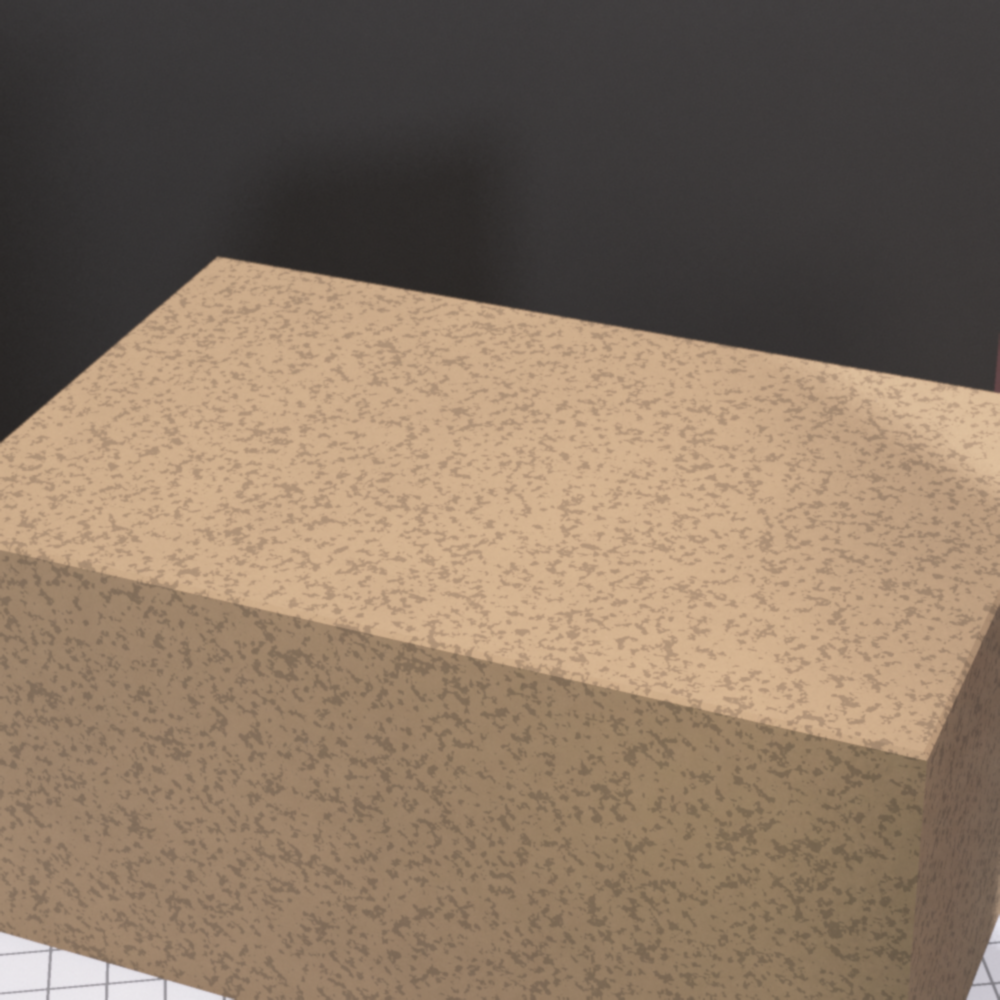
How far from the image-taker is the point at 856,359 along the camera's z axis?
0.92m

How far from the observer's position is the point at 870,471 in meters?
0.44

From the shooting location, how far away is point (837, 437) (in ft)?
1.47

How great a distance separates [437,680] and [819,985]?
77 millimetres

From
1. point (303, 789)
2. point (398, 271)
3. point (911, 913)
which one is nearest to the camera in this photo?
point (911, 913)

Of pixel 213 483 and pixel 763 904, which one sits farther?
pixel 213 483

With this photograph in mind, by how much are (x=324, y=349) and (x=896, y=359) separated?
0.47 m

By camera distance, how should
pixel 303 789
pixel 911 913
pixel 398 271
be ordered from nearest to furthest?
pixel 911 913
pixel 303 789
pixel 398 271

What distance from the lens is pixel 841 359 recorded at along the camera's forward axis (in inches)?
36.05

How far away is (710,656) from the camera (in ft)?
1.29

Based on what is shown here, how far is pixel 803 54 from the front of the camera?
853 mm

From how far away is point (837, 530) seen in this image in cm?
42.3

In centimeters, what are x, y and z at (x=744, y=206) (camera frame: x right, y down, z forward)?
(8.5, -10.2, 88.0)

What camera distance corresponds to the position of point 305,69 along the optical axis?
2.745 feet

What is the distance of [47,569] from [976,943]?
0.18 m

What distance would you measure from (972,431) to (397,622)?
0.377ft

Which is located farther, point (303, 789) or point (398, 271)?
point (398, 271)

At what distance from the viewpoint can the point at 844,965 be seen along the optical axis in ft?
1.30

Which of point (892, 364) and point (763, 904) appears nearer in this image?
point (763, 904)

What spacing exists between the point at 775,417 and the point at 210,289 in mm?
120

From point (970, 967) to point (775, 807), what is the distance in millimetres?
85

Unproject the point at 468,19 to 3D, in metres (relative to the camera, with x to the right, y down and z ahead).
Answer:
(-0.010, -0.157, 0.834)

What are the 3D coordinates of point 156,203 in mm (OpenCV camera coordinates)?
(-116, -100, 856)
